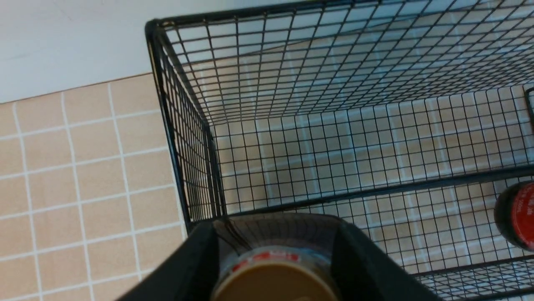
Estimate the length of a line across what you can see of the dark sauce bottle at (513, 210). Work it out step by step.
Physical size ≈ 5.5 cm
Edge pixels: (513, 184), (513, 244)
Size in pixels = 244 - 184 = 60 px
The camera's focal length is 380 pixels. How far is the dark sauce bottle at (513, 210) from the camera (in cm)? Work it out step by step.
Depth = focal length * physical size / size in pixels = 380 * 5.5 / 60 = 34.8 cm
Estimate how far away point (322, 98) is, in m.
0.39
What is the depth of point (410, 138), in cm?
41.4
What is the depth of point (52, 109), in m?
0.40
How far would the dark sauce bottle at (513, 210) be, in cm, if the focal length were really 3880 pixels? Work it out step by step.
Depth = focal length * physical size / size in pixels = 3880 * 5.5 / 60 = 355.7 cm
